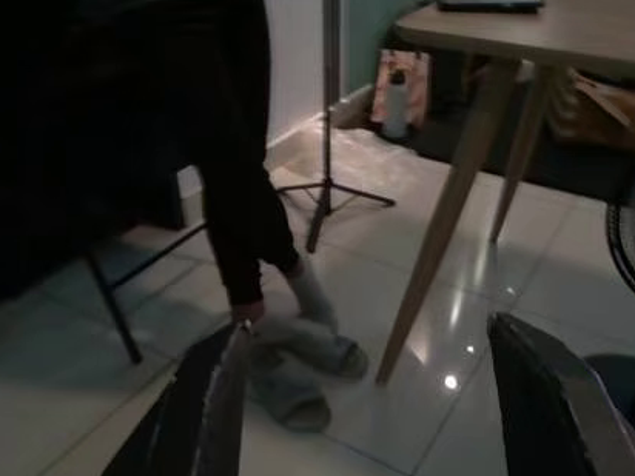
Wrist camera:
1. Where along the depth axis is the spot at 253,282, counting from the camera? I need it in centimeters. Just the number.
131.6
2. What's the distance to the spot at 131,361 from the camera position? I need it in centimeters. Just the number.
135.9
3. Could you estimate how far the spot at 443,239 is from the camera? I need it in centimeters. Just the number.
110.7
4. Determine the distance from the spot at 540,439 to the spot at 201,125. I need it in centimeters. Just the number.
100.7
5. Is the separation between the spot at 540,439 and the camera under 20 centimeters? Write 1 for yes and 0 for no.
1
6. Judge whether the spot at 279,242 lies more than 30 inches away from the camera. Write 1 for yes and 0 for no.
1
